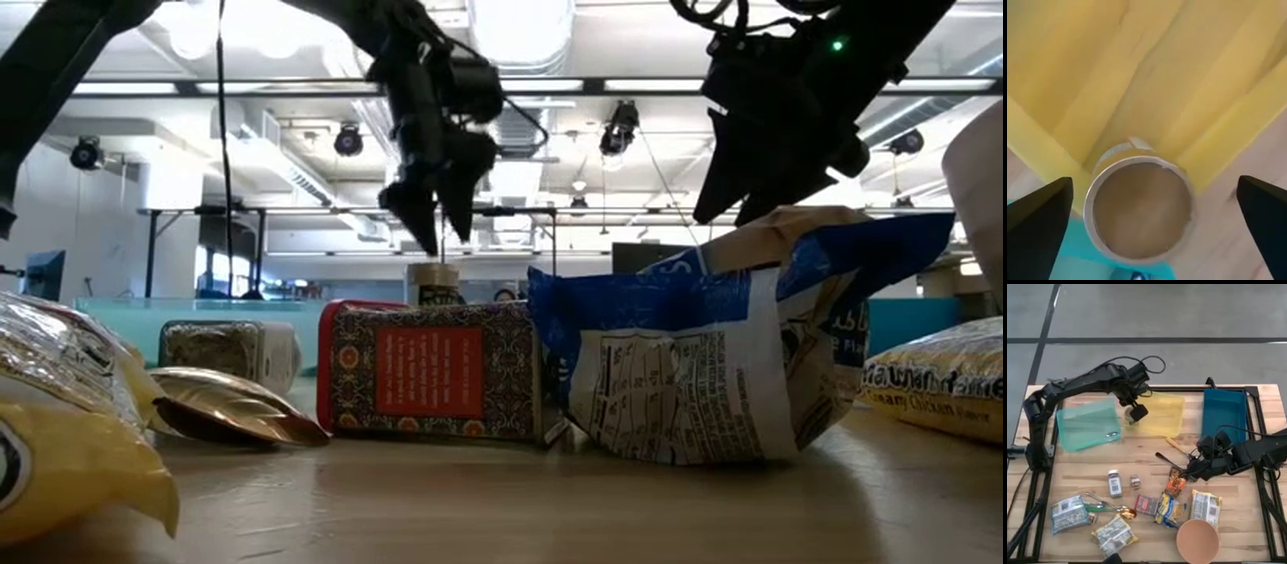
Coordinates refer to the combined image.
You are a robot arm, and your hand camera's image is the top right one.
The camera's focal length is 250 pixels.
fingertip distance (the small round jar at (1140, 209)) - 0.026 metres
